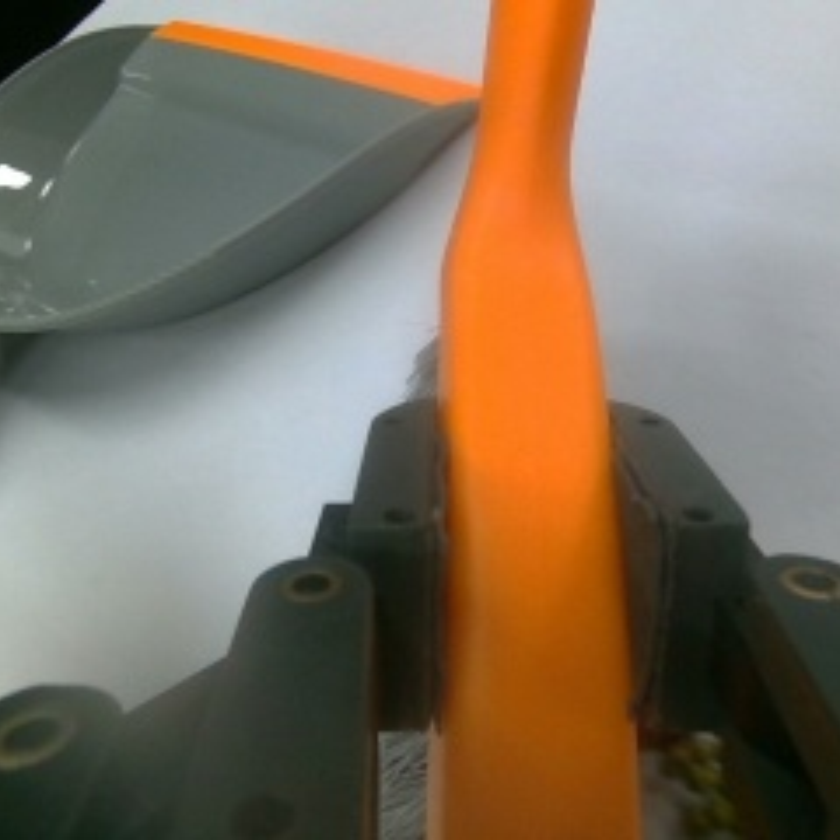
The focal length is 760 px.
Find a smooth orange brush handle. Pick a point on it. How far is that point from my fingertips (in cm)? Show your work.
Where the fingertips would meet: at (506, 477), depth ≈ 11.2 cm
Smooth orange brush handle: at (533, 775), depth ≈ 7.4 cm
Forward = object depth - fingertip depth = 7.4 - 11.2 = -3.8 cm
Right of the fingertips ≈ 0.0 cm
Down from the fingertips ≈ 2.7 cm
Total distance = √(forward² + right² + down²) = √((-3.8)² + 0.0² + 2.7²) = 4.7 cm
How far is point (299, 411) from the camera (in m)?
0.19
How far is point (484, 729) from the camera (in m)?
0.08
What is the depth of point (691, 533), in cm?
7.3
